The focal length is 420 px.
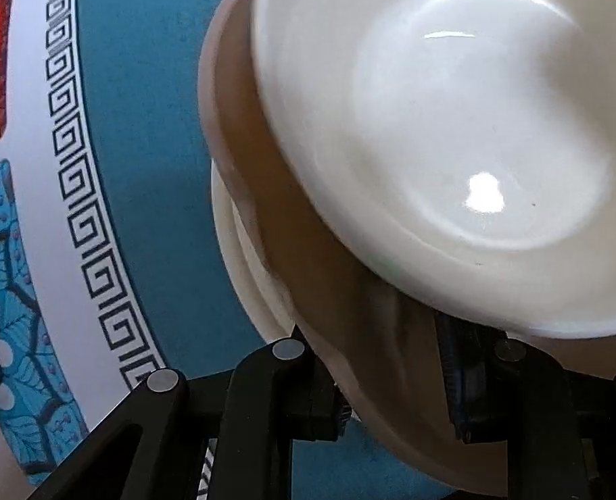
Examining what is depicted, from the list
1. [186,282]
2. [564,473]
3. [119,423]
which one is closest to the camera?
[564,473]

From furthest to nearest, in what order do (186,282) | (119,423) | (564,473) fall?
(186,282) > (119,423) > (564,473)

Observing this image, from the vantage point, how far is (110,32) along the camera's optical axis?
0.696 ft

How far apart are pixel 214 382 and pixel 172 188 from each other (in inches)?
5.35

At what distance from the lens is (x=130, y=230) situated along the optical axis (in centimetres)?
20.0

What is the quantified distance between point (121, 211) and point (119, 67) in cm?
8.4

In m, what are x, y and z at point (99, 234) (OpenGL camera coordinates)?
(-0.112, 0.004, -0.203)

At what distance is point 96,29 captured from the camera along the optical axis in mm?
214

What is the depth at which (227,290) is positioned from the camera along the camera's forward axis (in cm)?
19.1

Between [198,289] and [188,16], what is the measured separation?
0.15 metres

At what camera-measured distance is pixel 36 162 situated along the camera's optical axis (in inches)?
8.34

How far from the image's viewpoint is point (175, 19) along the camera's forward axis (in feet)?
0.68

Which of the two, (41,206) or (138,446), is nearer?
(138,446)

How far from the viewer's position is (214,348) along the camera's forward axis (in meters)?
0.19

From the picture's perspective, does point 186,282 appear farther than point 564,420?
Yes

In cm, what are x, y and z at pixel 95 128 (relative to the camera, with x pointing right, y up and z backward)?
(-12.3, 6.1, -20.7)

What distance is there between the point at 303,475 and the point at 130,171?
0.559 ft

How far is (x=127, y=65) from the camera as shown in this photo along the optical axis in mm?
208

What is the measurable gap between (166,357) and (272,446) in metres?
0.14

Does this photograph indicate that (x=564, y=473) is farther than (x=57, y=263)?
No

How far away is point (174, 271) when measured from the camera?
196 millimetres

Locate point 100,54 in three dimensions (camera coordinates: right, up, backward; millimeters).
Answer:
(-132, 109, -212)

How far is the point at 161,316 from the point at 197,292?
0.02m
